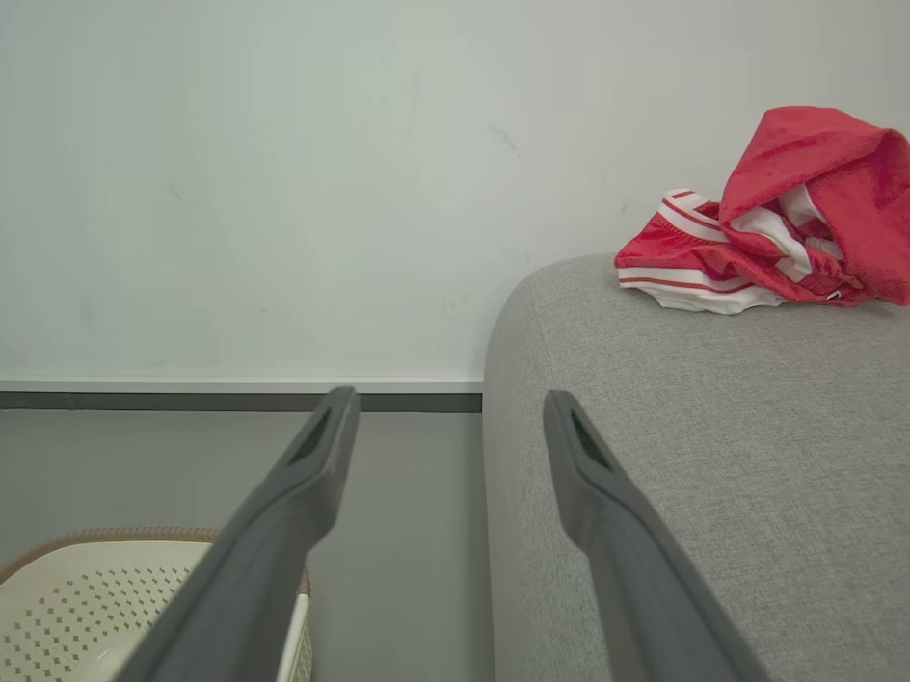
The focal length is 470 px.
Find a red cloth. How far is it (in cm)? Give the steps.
Pixel: (811, 235)
Edge pixels: (783, 108), (792, 300)
Apparent size = √((792 - 783)² + (300 - 108)²) = 192 px
Physical size ≈ 14.4 cm
Depth = focal length · physical size / apparent size = 470 · 14.4 / 192 = 35.2 cm
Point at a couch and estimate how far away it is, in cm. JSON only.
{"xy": [841, 439], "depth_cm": 24.0}
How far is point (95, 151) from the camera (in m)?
0.58
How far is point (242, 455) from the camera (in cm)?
74.3
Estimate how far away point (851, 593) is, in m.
0.18
